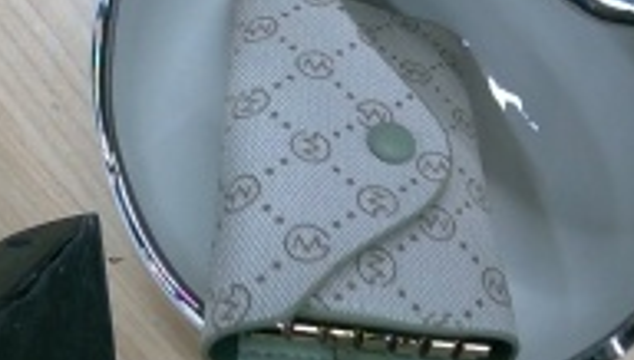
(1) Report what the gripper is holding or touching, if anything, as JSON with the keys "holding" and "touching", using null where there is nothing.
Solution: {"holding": null, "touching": null}
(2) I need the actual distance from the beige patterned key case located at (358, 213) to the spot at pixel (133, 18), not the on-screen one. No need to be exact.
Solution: about 6 cm
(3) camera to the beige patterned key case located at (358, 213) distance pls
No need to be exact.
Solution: about 14 cm
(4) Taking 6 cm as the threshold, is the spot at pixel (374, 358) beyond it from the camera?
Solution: yes
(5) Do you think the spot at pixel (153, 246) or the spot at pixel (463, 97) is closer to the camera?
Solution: the spot at pixel (153, 246)
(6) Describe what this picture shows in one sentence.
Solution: A light-coloured key case with a repeating circular logo pattern and a green snap button lies in a pale, shiny-rimmed dish on a light wooden surface, with a dark gripper finger at the lower left.
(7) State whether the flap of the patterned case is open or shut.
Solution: Shut
